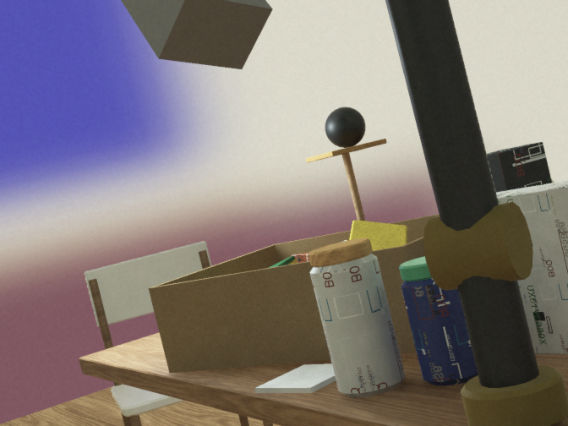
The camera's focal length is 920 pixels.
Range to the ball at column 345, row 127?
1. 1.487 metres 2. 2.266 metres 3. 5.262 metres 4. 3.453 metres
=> 1.
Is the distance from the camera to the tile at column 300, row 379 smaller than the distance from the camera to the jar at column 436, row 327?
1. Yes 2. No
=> 2.
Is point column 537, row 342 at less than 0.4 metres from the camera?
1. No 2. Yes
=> 1.
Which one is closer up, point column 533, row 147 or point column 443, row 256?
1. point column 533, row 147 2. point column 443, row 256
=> 2.
